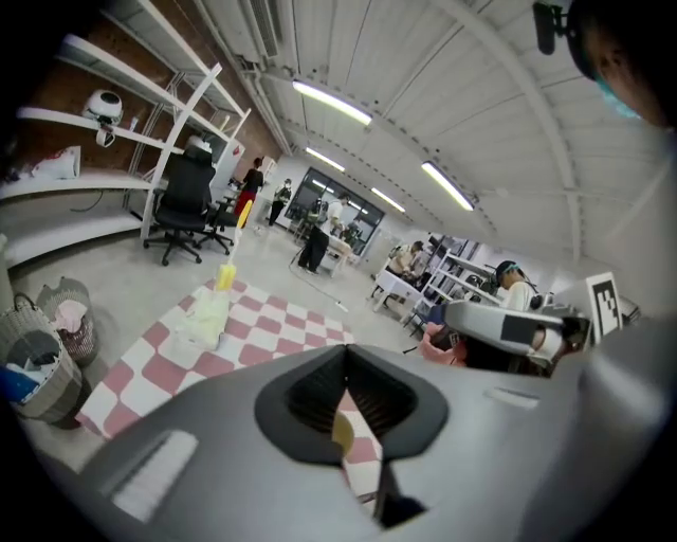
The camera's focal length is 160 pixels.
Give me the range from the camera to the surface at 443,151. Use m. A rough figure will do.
1.83 meters
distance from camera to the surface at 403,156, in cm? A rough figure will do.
255 centimeters
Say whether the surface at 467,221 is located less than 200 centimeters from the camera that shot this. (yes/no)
no
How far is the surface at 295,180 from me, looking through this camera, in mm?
4712 millimeters
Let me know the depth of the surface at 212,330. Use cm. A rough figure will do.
29 centimeters
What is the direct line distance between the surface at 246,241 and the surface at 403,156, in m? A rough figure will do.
3.36 meters
